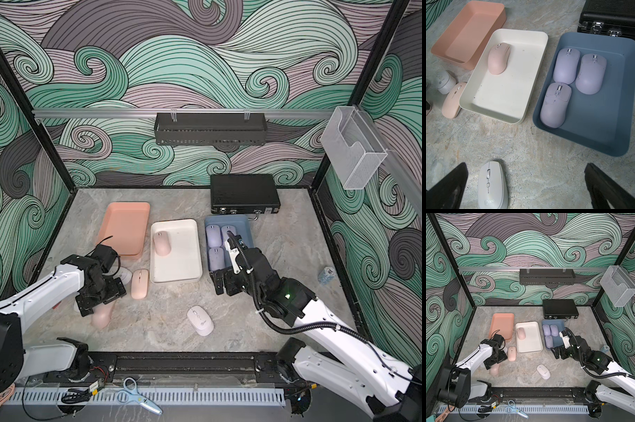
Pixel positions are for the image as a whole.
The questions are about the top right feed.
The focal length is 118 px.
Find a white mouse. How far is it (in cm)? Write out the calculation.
Position in the image: (492, 184)
Opposite edges: (477, 185), (506, 185)
Size in pixels = 506 - 477 = 29 px
Physical size: about 6.1 cm
Depth = focal length * physical size / size in pixels = 118 * 6.1 / 29 = 24.8 cm
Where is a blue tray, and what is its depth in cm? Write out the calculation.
Position in the image: (598, 117)
Opposite edges: (579, 143), (592, 34)
Size in pixels = sqrt((592 - 579)^2 + (143 - 34)^2) = 110 px
Physical size: about 27.1 cm
Depth = focal length * physical size / size in pixels = 118 * 27.1 / 110 = 29.1 cm
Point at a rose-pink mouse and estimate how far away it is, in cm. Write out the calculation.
Position in the image: (498, 59)
Opposite edges: (493, 74), (502, 42)
Size in pixels = sqrt((502 - 493)^2 + (74 - 42)^2) = 33 px
Physical size: about 10.3 cm
Depth = focal length * physical size / size in pixels = 118 * 10.3 / 33 = 36.8 cm
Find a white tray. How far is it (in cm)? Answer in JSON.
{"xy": [508, 90], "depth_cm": 34.9}
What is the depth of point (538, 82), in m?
0.341
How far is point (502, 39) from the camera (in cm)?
41.5
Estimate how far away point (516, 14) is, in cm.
47.0
